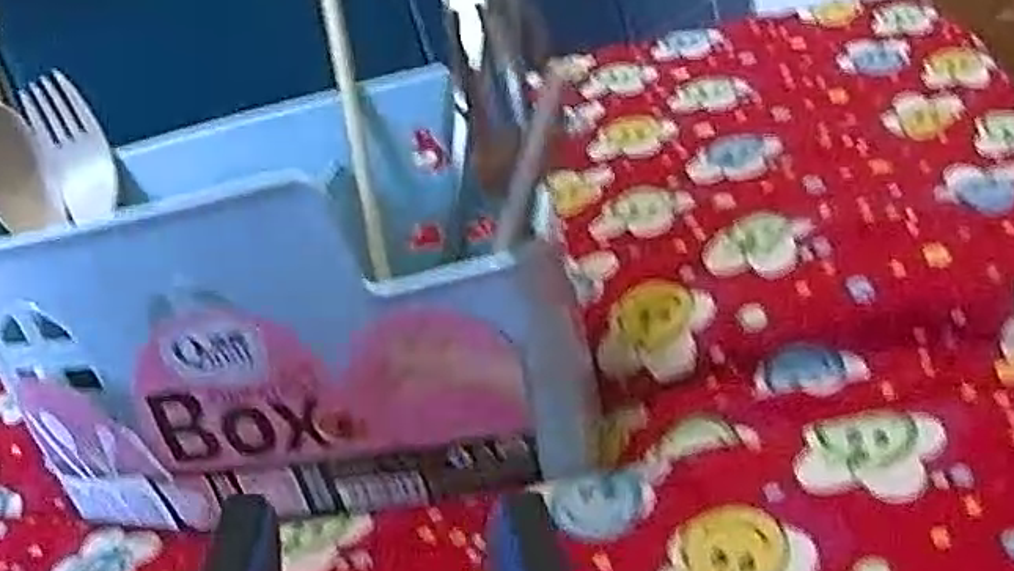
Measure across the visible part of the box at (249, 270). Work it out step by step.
True size ≈ 12.7 cm
Edge pixels: (212, 123), (312, 514)
Apparent size = √((312 - 212)² + (514 - 123)²) = 404 px
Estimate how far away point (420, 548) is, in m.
0.259
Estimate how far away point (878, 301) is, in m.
0.275
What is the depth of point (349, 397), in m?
0.266
